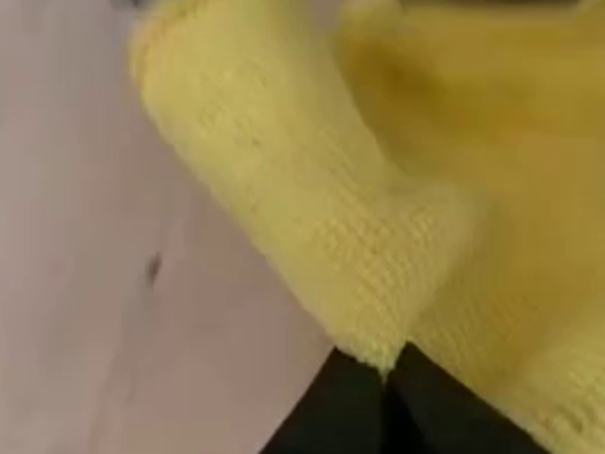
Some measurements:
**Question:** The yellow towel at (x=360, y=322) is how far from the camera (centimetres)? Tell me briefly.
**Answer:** Approximately 10.1 cm.

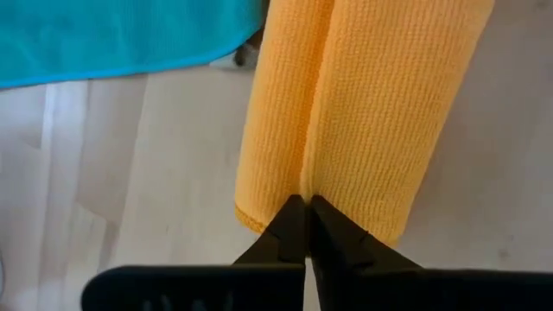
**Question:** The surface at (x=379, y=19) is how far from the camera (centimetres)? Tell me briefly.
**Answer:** Approximately 9.9 cm.

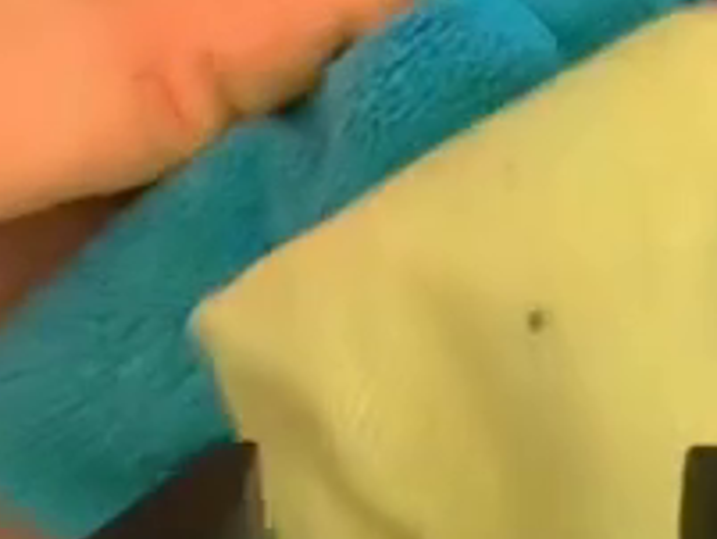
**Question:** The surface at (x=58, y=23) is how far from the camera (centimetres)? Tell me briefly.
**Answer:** Approximately 18.4 cm.

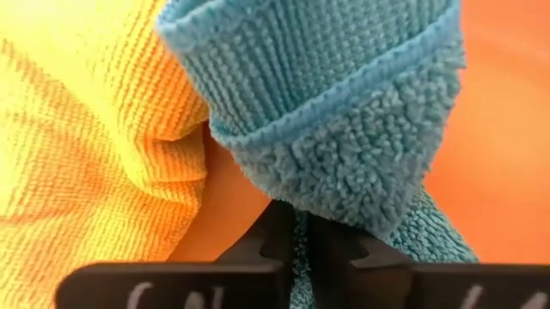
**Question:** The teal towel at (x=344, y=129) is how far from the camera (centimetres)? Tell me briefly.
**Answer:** Approximately 7.4 cm.

